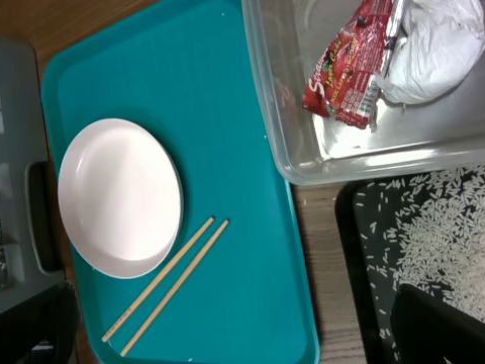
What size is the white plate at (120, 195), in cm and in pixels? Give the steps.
Physical span ≈ 19.0 cm
Edges: (120, 119), (120, 277)
Apparent span = 277 - 119 = 158 px
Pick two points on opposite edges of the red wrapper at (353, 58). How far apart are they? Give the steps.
Physical span ≈ 4.6 cm
Edges: (325, 51), (381, 65)
Apparent span = √((381 - 325)² + (65 - 51)²) = 58 px
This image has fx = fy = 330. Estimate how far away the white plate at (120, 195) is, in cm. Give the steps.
Depth = focal length · physical span / apparent span = 330 · 19.0 / 158 = 39.7 cm
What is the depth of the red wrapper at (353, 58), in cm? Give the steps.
Depth = focal length · physical span / apparent span = 330 · 4.6 / 58 = 26.2 cm
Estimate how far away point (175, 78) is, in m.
0.362
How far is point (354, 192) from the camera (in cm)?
29.2
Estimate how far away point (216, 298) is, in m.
0.361
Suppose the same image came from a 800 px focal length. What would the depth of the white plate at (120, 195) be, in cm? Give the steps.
Depth = focal length · physical span / apparent span = 800 · 19.0 / 158 = 96.2 cm
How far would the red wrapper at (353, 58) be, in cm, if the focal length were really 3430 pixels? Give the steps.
Depth = focal length · physical span / apparent span = 3430 · 4.6 / 58 = 272.0 cm
